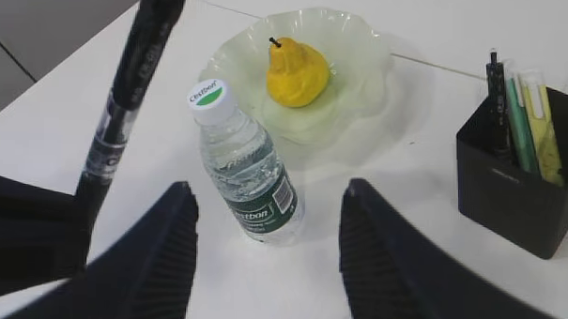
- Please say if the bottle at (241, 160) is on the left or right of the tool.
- left
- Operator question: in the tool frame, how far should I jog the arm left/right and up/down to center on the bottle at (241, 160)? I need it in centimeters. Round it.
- 1 cm left and 11 cm down
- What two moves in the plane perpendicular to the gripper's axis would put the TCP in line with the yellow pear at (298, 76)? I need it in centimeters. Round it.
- 4 cm right and 11 cm down
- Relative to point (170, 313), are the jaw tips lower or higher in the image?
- higher
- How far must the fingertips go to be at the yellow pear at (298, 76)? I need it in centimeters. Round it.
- 38 cm
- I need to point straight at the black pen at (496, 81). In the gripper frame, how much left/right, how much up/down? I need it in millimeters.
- 170 mm right and 55 mm down
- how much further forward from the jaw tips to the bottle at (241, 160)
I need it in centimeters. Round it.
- 20 cm
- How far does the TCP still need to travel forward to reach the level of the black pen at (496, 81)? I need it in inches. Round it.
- 8 in
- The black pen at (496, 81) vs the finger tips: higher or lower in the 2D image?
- higher
